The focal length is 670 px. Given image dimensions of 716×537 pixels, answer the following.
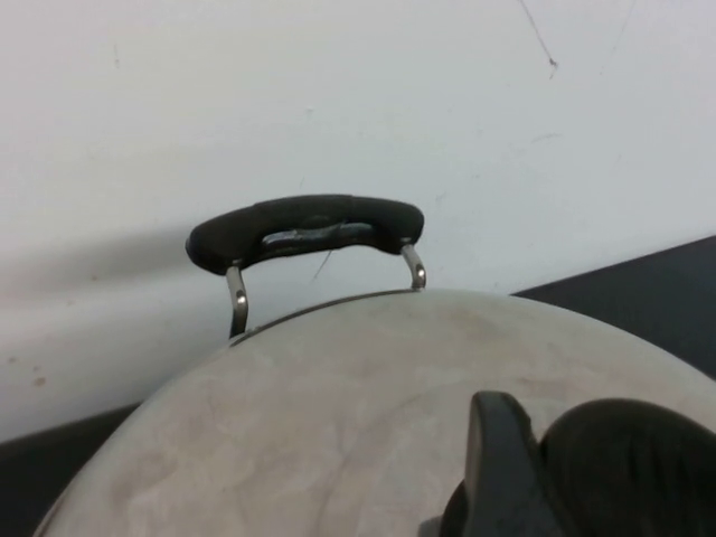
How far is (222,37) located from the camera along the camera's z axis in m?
0.262

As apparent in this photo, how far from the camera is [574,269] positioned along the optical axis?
1.722 ft

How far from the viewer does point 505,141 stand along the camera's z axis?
0.390 metres

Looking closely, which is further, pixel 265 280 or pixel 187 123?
pixel 265 280

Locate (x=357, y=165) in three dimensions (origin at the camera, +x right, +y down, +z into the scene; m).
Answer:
(0.002, -0.057, 0.341)

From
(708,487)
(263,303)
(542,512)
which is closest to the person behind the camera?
(542,512)

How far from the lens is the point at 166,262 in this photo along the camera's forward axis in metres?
0.321

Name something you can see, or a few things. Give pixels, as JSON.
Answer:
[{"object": "knob", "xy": [625, 465]}]

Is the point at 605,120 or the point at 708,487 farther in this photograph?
the point at 605,120

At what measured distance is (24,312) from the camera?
0.296 m

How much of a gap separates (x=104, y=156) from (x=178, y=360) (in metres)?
0.131

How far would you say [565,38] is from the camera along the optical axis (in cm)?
36.1

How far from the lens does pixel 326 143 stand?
0.322 meters

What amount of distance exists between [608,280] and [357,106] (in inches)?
11.74

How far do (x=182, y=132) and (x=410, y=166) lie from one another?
130mm

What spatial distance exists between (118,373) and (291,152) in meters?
0.143

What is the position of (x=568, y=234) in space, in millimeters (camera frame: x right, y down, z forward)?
(156, -31, 492)

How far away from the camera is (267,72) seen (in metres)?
0.282
